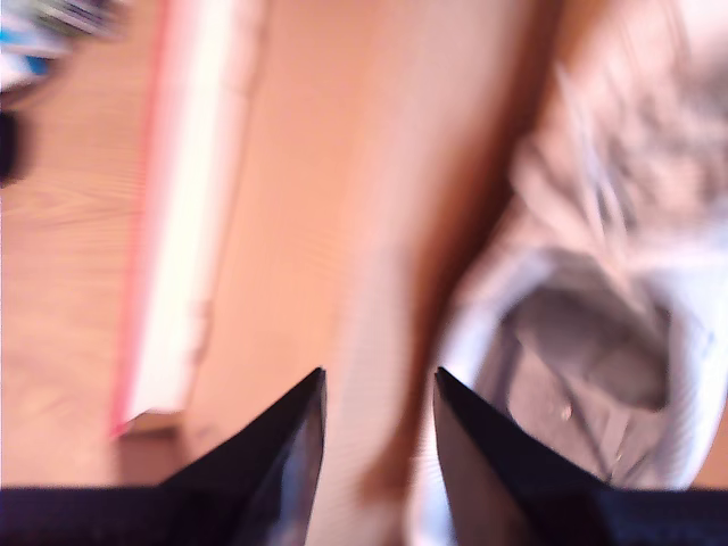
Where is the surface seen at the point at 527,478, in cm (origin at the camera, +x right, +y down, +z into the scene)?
(2.4, 3.2, 8.1)

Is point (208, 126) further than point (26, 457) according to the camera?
No

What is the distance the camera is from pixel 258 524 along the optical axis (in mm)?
80

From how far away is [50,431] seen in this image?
1.473ft

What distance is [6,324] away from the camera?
49.4cm

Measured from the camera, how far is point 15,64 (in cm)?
43.6

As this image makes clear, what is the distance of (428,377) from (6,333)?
45.3cm

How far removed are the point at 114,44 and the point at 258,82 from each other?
21.4 cm

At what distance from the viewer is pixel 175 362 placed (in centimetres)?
34.7

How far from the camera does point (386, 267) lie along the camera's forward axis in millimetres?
191

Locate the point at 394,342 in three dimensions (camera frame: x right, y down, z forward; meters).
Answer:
(0.009, 0.028, 0.208)

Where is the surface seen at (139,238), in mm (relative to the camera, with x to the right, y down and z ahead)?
(-182, -27, 408)

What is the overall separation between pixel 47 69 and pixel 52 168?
8.8 cm

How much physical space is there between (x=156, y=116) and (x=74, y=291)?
16.9 centimetres

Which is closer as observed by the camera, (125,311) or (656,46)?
(656,46)

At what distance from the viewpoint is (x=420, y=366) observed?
0.23 m

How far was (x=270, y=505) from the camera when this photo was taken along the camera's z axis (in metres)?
0.09

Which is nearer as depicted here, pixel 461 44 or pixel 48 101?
pixel 461 44

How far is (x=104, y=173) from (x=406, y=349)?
33.8 centimetres

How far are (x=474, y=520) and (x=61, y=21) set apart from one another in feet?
1.50

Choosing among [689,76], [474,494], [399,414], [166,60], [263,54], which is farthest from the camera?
[166,60]

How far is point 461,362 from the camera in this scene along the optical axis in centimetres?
18.1

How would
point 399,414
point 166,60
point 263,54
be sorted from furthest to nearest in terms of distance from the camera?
point 166,60 → point 263,54 → point 399,414
